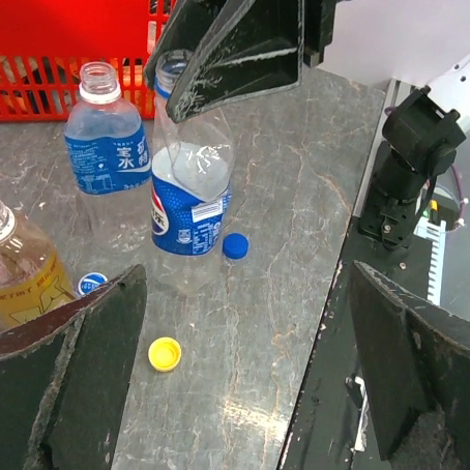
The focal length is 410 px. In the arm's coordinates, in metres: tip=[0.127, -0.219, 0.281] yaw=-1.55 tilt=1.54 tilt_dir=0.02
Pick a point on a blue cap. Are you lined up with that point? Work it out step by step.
Blue cap: pixel (236, 244)
Where the gripper would land if it went straight down: (208, 432)
Error right in the picture ≈ 0.020 m
Error up in the picture ≈ 0.199 m
Picture right, in the arm's axes = (cos(yaw), sin(yaw)) = (cos(-1.55), sin(-1.55)) = (0.021, -1.000)
Picture up, in the arm's axes = (-sin(yaw), cos(yaw)) = (1.000, 0.021)
Move = error right × picture right + error up × picture up = 0.020 × (0.021, -1.000) + 0.199 × (1.000, 0.021) = (0.199, -0.016) m
Target = tip + move = (0.127, -0.219) + (0.199, -0.016) = (0.326, -0.235) m
Distance to move = √(0.199² + (-0.016)²) = 0.200 m
Lined up (within 0.02 m)? 0.200 ≥ 0.02, so no
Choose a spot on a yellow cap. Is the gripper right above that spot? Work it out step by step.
Yellow cap: pixel (165, 353)
Where the gripper would land if it went straight down: (208, 432)
Error right in the picture ≈ -0.047 m
Error up in the picture ≈ 0.067 m
Picture right, in the arm's axes = (cos(yaw), sin(yaw)) = (cos(-1.55), sin(-1.55)) = (0.021, -1.000)
Picture up, in the arm's axes = (-sin(yaw), cos(yaw)) = (1.000, 0.021)
Move = error right × picture right + error up × picture up = -0.047 × (0.021, -1.000) + 0.067 × (1.000, 0.021) = (0.066, 0.048) m
Target = tip + move = (0.127, -0.219) + (0.066, 0.048) = (0.193, -0.171) m
Distance to move = √(0.066² + 0.048²) = 0.082 m
Lined up (within 0.02 m)? 0.082 ≥ 0.02, so no
